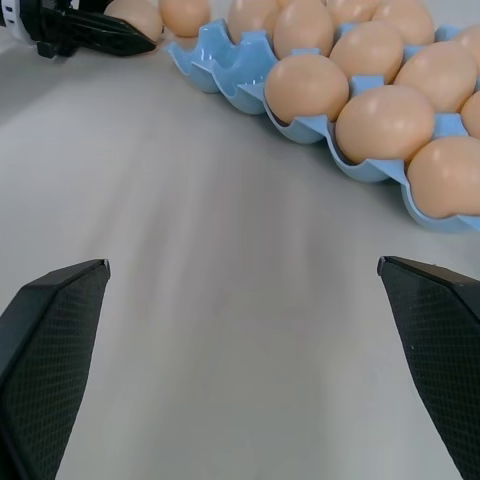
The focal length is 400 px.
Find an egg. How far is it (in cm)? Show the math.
Position in the image: (306, 85)
Edges: (265, 90), (348, 86)
Apparent size = sqrt((348 - 265)**2 + (90 - 86)**2) = 83 px
Actual size ~ 4.6 cm
Depth = focal length * actual size / apparent size = 400 * 4.6 / 83 = 22.2 cm
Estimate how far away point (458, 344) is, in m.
0.07
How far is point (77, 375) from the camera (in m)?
0.08
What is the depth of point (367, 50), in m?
0.22
